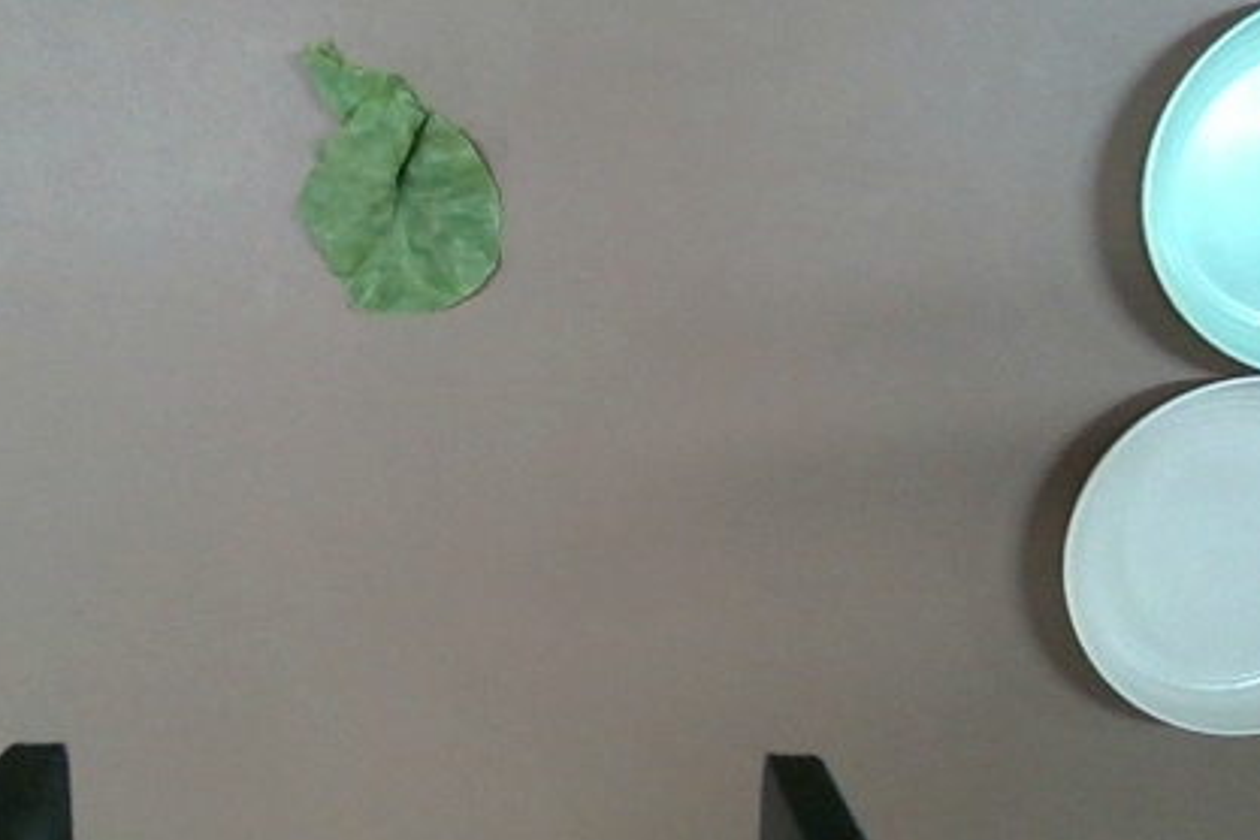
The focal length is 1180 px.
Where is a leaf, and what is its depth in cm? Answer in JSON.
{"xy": [400, 203], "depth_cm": 61.8}
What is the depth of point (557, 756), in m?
0.667
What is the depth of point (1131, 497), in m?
0.629
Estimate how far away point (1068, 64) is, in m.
0.604
